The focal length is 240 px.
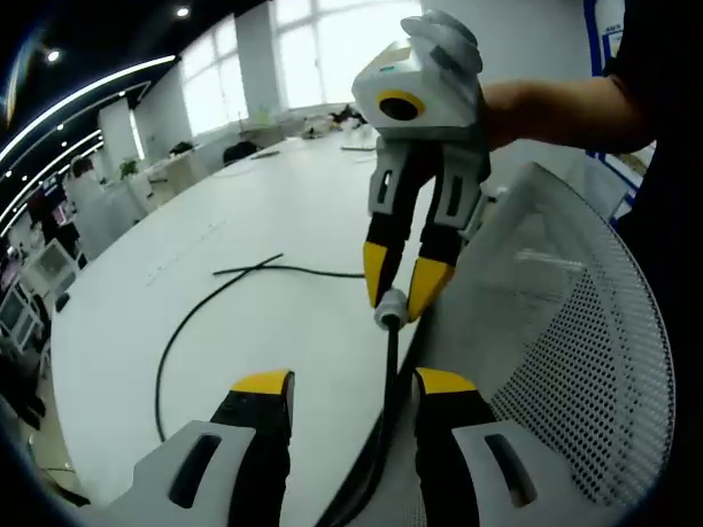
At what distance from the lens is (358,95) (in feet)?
0.38

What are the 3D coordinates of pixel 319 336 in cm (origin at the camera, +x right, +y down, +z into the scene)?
(-4.3, 9.9, 31.5)

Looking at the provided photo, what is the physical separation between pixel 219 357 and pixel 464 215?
1.128 ft

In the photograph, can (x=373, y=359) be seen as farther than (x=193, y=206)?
No

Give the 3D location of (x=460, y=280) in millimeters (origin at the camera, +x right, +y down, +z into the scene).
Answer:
(159, 25, 332)

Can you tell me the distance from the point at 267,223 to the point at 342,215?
0.623ft

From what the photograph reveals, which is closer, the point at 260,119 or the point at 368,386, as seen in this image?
the point at 368,386

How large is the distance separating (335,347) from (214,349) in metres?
0.18

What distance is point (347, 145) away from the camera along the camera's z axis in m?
1.14

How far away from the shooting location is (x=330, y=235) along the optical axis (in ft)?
1.64

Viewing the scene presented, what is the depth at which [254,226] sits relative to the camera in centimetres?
56.8

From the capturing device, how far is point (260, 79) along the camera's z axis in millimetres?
2268

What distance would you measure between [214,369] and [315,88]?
2.82 metres

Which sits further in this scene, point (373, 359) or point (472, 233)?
point (373, 359)

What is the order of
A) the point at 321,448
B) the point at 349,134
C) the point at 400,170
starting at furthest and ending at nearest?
the point at 349,134, the point at 321,448, the point at 400,170

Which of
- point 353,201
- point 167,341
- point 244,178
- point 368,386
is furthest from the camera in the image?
point 244,178

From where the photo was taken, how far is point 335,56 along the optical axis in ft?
6.10

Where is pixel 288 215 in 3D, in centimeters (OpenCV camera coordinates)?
(-15.9, -12.2, 59.5)

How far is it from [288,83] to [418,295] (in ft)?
10.08

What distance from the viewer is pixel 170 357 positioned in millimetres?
288

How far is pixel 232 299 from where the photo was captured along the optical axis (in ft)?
1.25

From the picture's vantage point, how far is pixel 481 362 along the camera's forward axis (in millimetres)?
259

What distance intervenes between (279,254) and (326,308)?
17.9 cm
